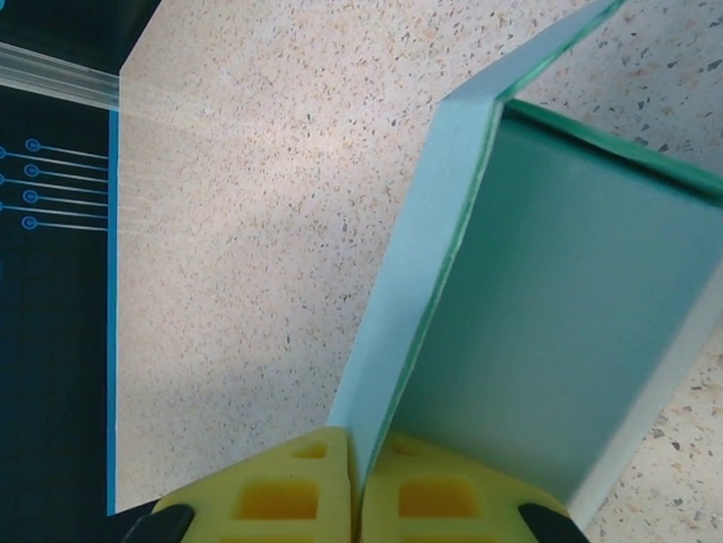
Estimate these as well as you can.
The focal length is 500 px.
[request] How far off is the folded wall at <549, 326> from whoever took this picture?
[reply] 3.6 in
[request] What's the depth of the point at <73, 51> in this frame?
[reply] 26.1 in
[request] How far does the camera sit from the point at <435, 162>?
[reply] 3.0 in
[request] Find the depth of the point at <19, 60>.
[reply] 25.4 in
